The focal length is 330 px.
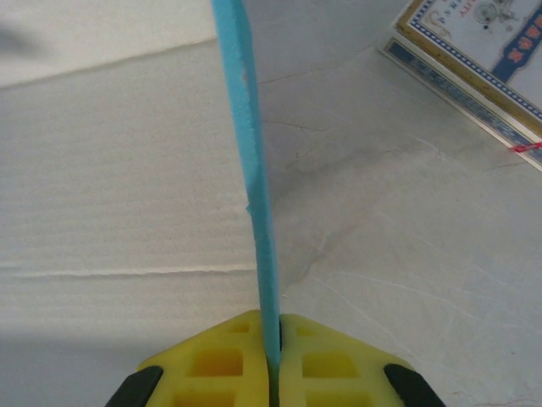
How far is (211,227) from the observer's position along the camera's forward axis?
13.9 centimetres

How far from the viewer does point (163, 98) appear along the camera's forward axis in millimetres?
140

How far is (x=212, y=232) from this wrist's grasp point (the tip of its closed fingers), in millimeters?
57

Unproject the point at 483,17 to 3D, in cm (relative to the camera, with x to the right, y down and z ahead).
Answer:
(7.7, -6.7, 11.7)

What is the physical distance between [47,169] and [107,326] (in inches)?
2.84

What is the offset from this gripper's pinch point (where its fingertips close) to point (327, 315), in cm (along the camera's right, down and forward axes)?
(2.4, 1.1, 4.5)

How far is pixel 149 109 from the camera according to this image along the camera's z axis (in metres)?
0.140

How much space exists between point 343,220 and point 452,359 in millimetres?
73

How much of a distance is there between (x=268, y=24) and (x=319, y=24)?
0.069ft

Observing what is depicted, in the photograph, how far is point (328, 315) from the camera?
0.453 ft

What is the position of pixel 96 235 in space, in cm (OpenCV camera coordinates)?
(-7.2, 1.3, 14.1)

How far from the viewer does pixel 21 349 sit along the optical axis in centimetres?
14.2

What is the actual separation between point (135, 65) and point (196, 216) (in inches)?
2.72

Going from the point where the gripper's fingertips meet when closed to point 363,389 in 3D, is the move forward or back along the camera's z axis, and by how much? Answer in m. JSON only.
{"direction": "back", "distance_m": 0.035}

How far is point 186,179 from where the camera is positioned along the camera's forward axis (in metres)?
0.139

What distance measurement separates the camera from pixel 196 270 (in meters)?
0.140

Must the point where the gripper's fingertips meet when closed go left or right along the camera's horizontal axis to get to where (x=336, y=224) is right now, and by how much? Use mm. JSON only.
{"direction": "right", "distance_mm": 27}

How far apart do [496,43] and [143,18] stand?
0.138 metres

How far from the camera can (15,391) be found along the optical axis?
142 mm

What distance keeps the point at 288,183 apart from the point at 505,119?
84 mm

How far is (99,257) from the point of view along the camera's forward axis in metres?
0.141

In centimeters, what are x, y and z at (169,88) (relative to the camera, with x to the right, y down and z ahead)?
(-4.1, -4.9, 13.9)
